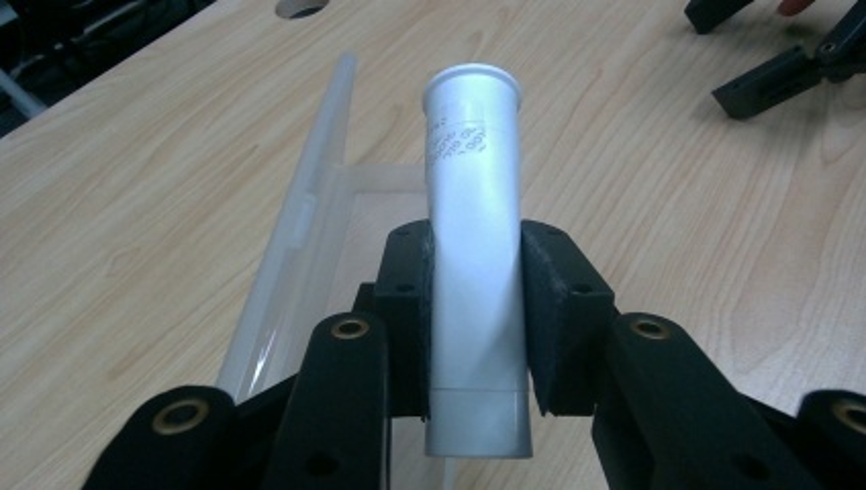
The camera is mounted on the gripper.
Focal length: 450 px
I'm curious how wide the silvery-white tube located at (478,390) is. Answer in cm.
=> roughly 1.9 cm
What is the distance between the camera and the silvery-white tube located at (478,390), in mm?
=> roughly 89 mm
